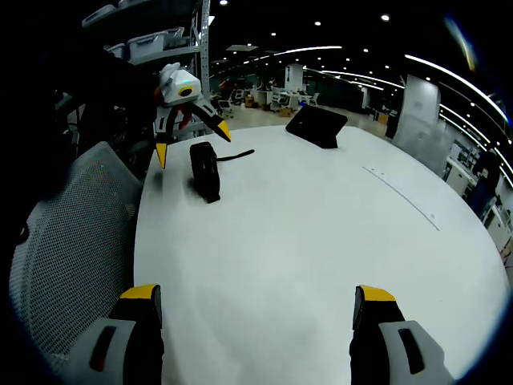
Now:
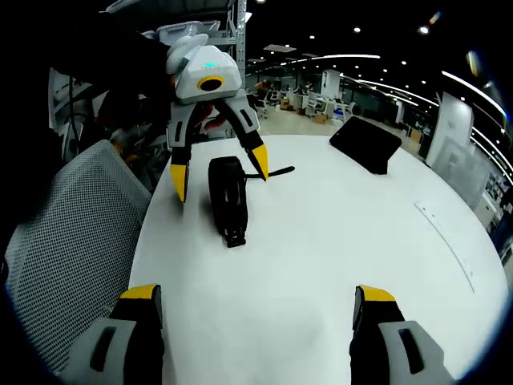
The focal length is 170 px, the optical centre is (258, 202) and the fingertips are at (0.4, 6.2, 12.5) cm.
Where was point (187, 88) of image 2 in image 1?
[172, 95]
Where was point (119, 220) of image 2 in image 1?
[119, 204]
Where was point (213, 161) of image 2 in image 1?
[192, 146]
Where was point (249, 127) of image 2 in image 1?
[212, 113]
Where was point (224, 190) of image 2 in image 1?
[201, 162]
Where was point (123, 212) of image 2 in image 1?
[121, 198]
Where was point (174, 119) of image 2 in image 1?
[158, 116]
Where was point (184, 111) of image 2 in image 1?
[166, 111]
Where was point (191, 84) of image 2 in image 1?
[175, 92]
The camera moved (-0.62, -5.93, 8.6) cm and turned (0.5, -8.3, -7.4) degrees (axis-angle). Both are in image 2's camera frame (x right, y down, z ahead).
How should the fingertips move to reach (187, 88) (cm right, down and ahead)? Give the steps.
In image 1: (172, 95)
Lens distortion: too large to triangulate
Depth by eye ≈ 13.6 cm
Right of the camera ≈ -7.4 cm
Down from the camera ≈ -11.9 cm
From the fingertips = (right, down, depth) − fingertips = (-7.4, -11.9, 13.6) − (0.4, 6.2, 12.5) = (-7.8, -18.1, 1.1) cm
Between the fingers? no
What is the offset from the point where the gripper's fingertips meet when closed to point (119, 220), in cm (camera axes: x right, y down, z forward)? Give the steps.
In image 1: (119, 204)
Lens distortion: noticeable, but triangulation still works here
Corrected for the turn = (119, 204) rotated by (-0.5, 8.3, 7.4) degrees = (157, 191)
Shift in x = 157 − 119 = 38 px
Pixels from centre = 157 − 258 = -101 px
Depth = (focal length × move right − pixels from centre × move ahead) / shift = (170 × (-0.62) − (-101) × 8.6) / 38 = (-105.4 − (-868.6)) / 38 = 763.2 / 38 = 20.1 cm
Right of the camera ≈ -22.0 cm
Down from the camera ≈ 2.7 cm
From the fingertips = (right, down, depth) − fingertips = (-22.0, 2.7, 20.1) − (0.4, 6.2, 12.5) = (-22.4, -3.5, 7.6) cm
Between the fingers? no
